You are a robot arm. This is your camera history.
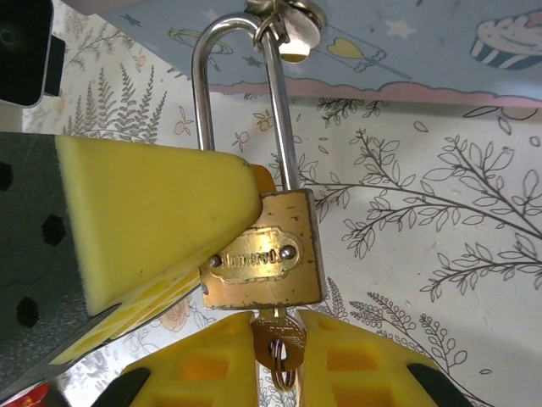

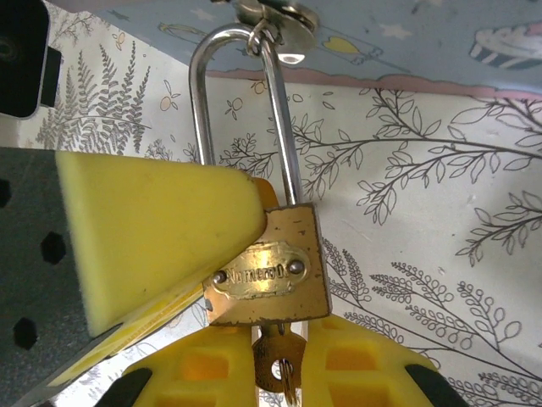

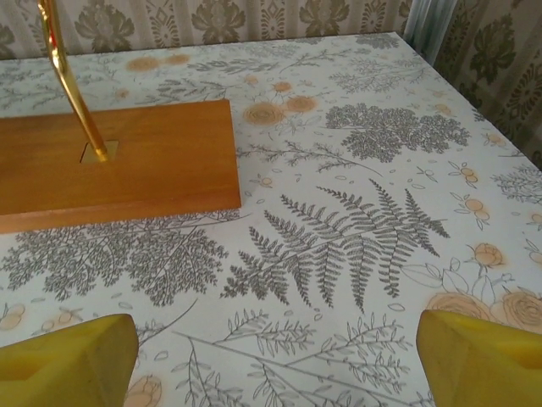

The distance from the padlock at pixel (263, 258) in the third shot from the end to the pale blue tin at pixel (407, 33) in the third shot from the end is 6.4cm.
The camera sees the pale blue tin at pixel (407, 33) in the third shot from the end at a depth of 8.0cm.
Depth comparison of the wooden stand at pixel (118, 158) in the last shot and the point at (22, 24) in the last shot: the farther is the point at (22, 24) in the last shot.
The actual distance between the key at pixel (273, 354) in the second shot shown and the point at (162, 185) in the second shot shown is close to 4.9cm.
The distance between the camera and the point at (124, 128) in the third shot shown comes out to 27.8cm.
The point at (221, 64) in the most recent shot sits 39.6cm from the camera.
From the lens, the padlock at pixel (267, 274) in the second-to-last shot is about 7.2cm away.
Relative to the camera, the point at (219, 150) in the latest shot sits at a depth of 25.8cm.
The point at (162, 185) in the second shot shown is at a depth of 6.5cm.
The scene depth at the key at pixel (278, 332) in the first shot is 8.0cm.
